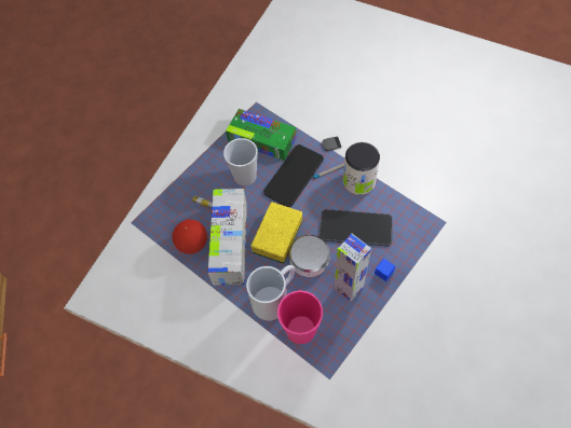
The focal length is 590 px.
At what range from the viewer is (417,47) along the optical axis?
1.515 m

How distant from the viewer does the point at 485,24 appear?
8.073 feet

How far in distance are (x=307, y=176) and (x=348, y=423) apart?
535 mm

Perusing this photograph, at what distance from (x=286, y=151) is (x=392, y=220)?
0.292 meters

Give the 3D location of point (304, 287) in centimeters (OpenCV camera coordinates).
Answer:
(4.0, 15.2, 121.9)

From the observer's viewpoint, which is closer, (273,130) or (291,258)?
(291,258)

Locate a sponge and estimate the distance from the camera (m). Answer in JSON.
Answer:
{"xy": [276, 232], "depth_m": 1.240}

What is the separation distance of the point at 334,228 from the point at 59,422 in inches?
43.03

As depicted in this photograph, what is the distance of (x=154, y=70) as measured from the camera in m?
2.408

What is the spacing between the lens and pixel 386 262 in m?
1.205

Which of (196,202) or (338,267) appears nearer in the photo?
(338,267)

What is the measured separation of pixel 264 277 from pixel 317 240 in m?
0.141

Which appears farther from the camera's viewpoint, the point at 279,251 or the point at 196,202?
the point at 196,202

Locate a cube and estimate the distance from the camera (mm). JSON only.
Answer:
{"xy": [384, 270], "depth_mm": 1197}

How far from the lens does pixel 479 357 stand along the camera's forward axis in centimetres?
113.7

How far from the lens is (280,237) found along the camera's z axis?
123.4 centimetres

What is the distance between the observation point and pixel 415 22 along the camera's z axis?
1559 millimetres

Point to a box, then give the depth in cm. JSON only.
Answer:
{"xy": [351, 266], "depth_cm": 105.7}

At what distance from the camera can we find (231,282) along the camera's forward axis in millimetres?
1220

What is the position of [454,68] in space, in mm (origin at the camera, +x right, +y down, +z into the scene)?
(435, -374, 1478)
